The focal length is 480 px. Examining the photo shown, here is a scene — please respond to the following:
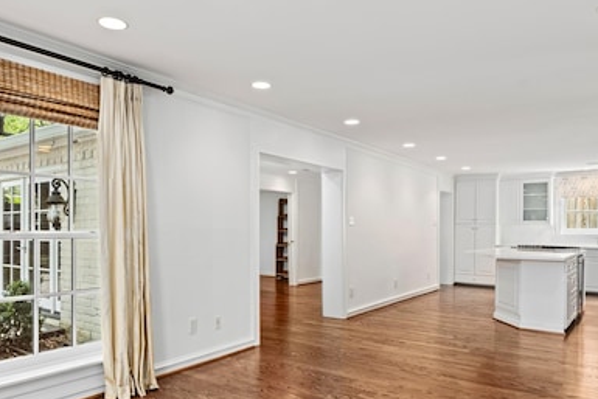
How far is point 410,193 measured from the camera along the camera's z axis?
343 inches

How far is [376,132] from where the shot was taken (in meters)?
6.27

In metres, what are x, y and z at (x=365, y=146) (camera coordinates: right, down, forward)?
(0.98, -0.76, 7.18)

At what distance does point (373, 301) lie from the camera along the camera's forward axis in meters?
7.31

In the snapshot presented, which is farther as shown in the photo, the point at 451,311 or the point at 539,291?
the point at 451,311

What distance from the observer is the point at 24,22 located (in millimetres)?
2944

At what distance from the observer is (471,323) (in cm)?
629

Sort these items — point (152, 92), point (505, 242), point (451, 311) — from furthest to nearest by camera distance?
1. point (505, 242)
2. point (451, 311)
3. point (152, 92)

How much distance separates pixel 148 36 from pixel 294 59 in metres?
1.03

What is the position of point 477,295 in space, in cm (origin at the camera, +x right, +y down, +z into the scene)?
(331, 181, 887)

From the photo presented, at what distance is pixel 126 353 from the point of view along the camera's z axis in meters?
3.42

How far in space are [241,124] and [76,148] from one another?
175cm

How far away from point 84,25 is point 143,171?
3.56 ft

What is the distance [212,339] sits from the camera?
442 centimetres

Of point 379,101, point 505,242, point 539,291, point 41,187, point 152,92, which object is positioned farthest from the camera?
point 505,242

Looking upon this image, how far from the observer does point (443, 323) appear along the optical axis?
631 cm

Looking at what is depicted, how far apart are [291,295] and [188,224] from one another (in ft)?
16.0

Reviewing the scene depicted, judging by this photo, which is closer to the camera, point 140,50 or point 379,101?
point 140,50

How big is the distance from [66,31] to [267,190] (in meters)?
7.69

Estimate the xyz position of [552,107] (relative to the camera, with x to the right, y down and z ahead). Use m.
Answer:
(2.51, -0.89, 4.92)

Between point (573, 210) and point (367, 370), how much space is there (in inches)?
301

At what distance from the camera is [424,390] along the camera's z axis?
3.68 meters

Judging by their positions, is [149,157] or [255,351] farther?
[255,351]
